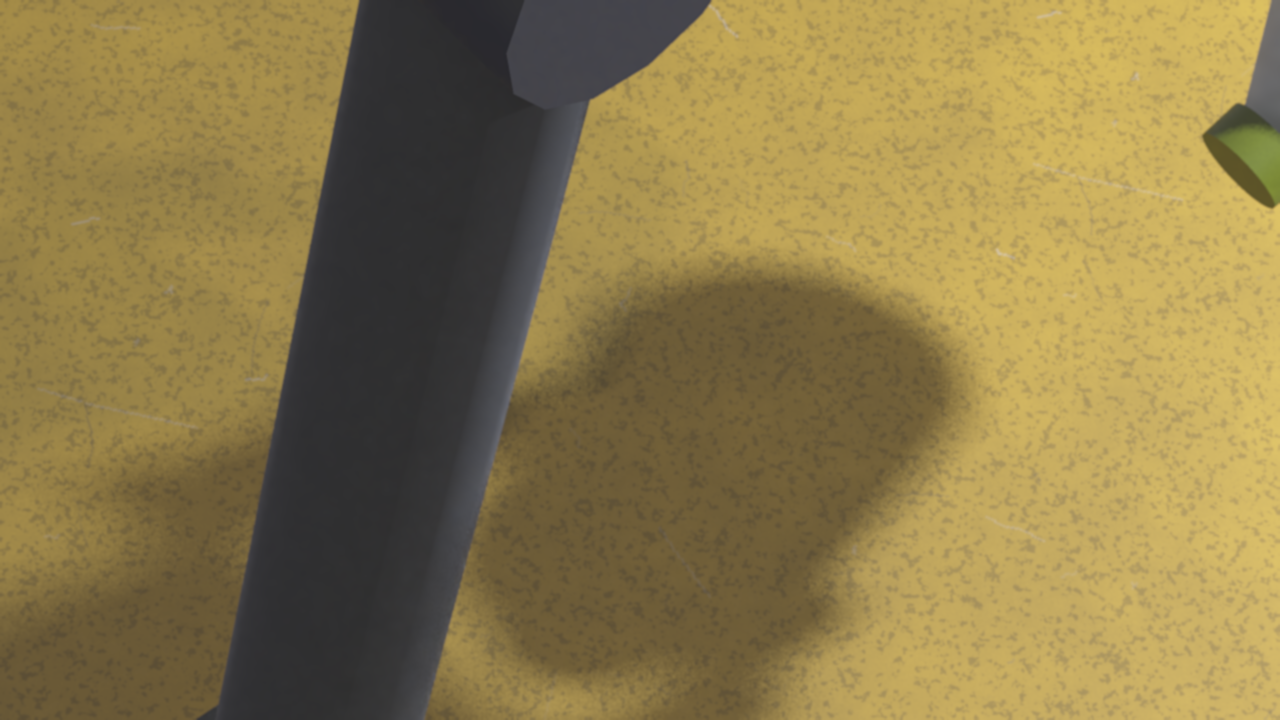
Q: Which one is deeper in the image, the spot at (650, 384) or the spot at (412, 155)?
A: the spot at (650, 384)
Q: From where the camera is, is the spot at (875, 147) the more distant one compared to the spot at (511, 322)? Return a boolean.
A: true
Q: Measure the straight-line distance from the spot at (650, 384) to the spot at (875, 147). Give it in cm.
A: approx. 13 centimetres
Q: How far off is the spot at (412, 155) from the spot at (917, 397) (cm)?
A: approx. 57 centimetres
